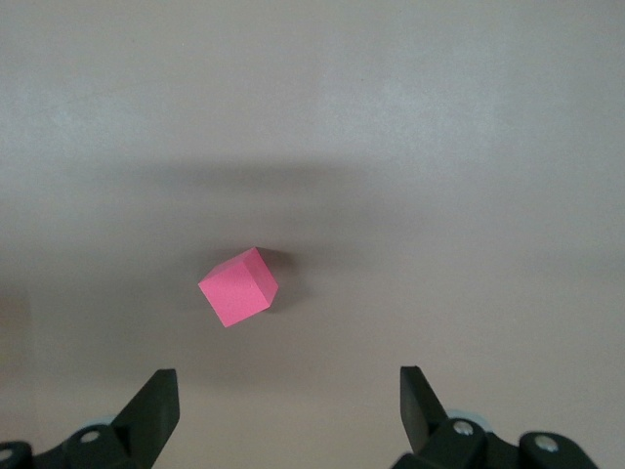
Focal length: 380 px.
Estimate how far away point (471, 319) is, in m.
0.47
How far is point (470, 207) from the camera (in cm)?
43.4
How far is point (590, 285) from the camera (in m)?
0.44
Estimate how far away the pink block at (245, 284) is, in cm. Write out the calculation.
Actual span ≈ 7.6 cm
Edge pixels: (211, 305), (268, 271)
Apparent span = √((268 − 211)² + (305 − 271)²) = 66 px
Depth = focal length × actual span / apparent span = 380 × 7.6 / 66 = 43.8 cm
